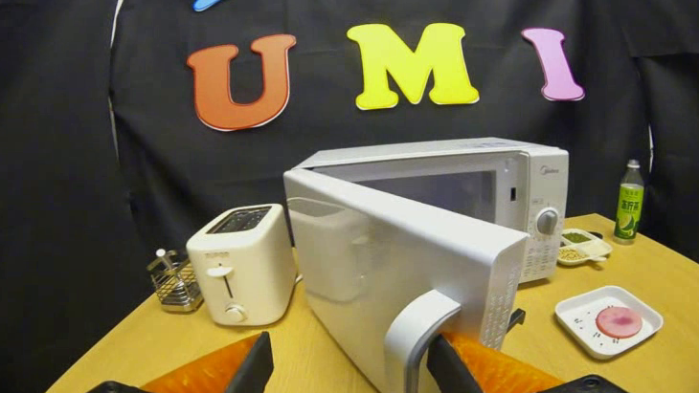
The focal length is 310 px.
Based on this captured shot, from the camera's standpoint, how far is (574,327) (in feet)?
0.955

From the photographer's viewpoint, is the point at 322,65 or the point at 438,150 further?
the point at 322,65

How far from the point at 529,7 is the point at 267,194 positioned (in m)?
1.079

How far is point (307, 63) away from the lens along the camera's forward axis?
0.748 m

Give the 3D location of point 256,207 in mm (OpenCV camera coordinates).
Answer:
(-176, 24, 556)

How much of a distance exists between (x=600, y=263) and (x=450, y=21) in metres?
0.823

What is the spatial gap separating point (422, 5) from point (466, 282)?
0.936 metres

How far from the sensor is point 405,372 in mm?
124

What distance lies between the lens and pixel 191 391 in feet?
0.250

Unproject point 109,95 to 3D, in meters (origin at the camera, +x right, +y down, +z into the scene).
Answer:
(-0.741, -0.366, 0.679)

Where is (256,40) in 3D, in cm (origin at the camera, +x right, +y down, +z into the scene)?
(-26.1, -49.5, 72.3)

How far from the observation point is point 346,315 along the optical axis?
0.280m

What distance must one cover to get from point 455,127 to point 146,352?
88.8cm

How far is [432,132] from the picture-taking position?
0.791m

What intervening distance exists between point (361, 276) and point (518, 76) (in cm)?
85.3

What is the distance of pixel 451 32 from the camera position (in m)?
0.744

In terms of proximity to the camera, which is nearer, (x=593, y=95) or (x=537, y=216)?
(x=537, y=216)

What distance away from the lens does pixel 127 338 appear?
1.146ft

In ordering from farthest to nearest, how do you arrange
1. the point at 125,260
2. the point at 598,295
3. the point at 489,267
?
the point at 125,260 → the point at 598,295 → the point at 489,267

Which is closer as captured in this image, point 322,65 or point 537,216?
point 537,216

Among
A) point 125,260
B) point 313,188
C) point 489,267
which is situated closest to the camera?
point 489,267

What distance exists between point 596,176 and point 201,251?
1092 mm

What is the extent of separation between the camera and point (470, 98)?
0.774 m
